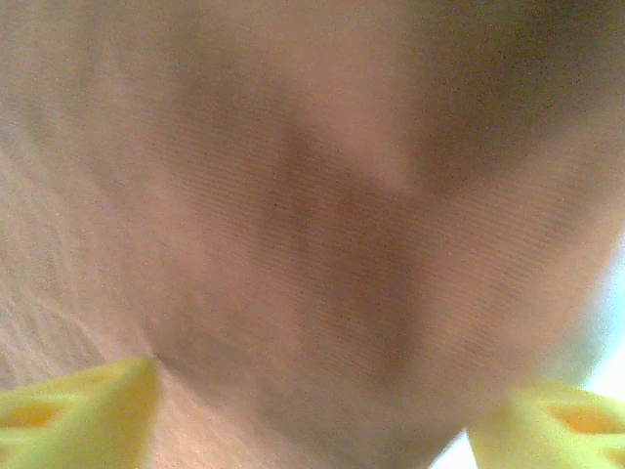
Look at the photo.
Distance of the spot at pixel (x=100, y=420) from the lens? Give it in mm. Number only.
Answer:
65
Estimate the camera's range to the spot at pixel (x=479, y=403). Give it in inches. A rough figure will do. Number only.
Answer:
3
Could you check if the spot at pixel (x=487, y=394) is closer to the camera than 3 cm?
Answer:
nope
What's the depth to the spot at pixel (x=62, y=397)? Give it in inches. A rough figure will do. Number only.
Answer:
3
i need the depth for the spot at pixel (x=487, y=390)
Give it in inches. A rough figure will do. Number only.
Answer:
3
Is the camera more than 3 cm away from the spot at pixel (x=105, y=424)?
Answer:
yep
